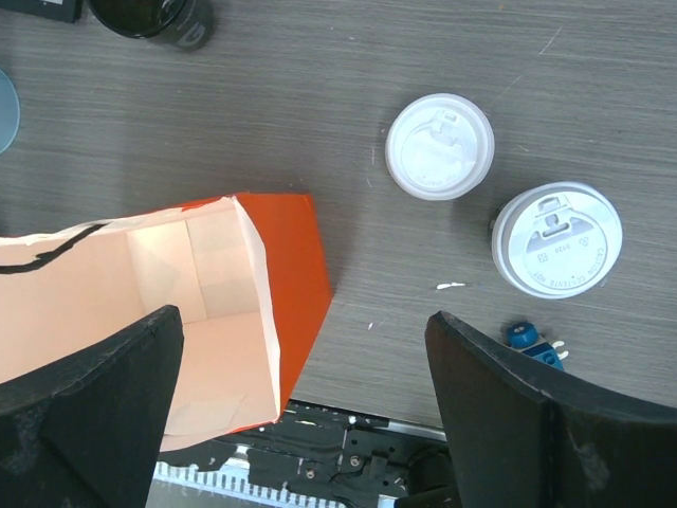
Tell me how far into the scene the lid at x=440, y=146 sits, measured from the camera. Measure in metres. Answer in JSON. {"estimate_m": 0.410}
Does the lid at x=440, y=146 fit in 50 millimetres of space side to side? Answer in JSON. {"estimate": false}
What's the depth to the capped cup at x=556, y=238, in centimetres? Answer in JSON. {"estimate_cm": 33.8}
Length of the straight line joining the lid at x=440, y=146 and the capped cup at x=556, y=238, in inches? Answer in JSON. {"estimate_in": 5.1}
